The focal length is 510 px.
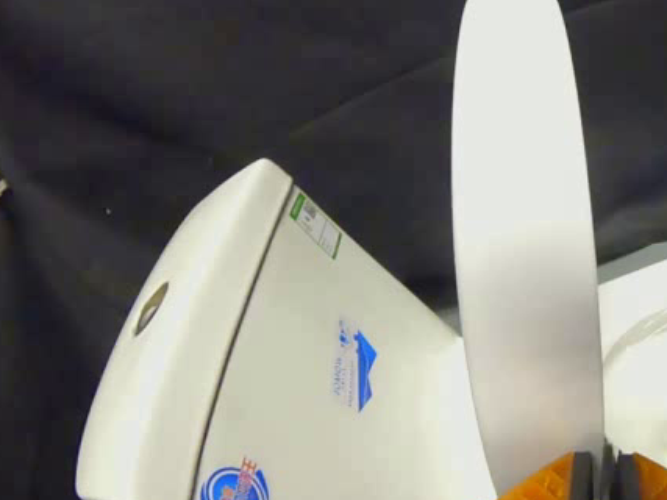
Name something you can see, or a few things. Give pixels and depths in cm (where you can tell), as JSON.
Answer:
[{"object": "tank", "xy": [277, 372], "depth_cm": 36.6}, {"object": "white toilet lid", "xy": [522, 217]}]

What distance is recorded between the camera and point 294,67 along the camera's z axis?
0.80 metres

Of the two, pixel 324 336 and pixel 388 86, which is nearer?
pixel 324 336

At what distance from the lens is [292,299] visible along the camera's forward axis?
0.42m

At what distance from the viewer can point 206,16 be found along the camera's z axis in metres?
0.75

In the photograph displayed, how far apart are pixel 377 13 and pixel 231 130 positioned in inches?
13.12

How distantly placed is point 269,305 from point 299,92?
548 millimetres

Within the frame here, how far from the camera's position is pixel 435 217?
3.293 feet

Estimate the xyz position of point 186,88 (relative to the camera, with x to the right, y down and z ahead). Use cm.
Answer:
(-28.9, -29.9, 83.6)

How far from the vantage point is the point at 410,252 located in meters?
1.08

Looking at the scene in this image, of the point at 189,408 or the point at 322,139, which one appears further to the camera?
the point at 322,139

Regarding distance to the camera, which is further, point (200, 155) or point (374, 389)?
point (200, 155)

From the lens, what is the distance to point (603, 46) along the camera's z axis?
69.1cm

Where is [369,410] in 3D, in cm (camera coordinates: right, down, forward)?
(2.1, 15.1, 41.6)

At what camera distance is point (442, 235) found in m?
1.03

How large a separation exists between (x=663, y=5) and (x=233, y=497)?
0.91m

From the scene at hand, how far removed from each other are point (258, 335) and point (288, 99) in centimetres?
58.1

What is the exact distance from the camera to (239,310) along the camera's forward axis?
1.190ft
